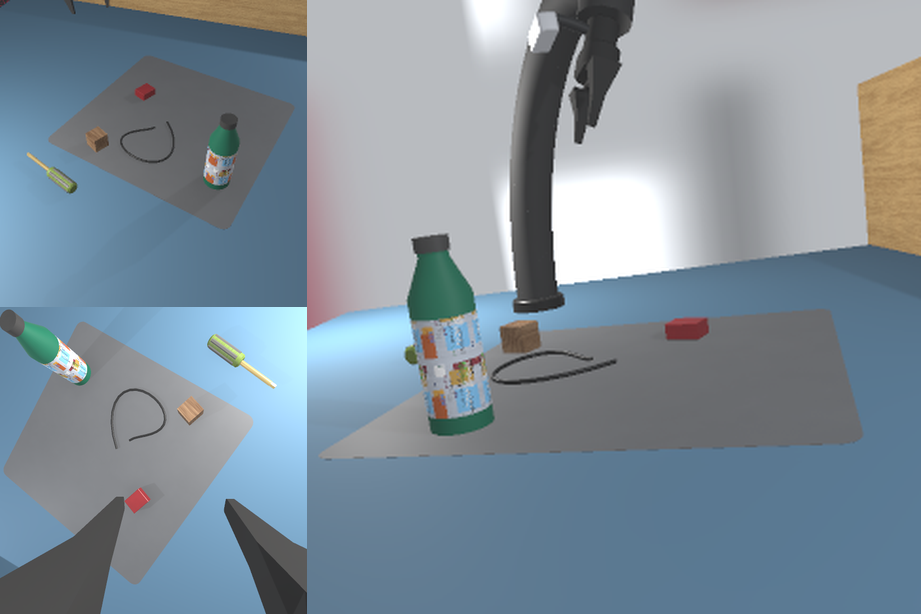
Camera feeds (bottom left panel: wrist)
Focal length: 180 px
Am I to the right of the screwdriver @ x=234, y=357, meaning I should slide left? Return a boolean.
False
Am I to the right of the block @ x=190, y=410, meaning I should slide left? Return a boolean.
False
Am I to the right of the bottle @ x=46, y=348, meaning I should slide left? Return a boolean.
True
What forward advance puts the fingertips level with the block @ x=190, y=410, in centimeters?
24.2 cm
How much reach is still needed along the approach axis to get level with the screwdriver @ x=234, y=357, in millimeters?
272 mm
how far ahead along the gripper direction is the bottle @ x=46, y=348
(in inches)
9.4 in
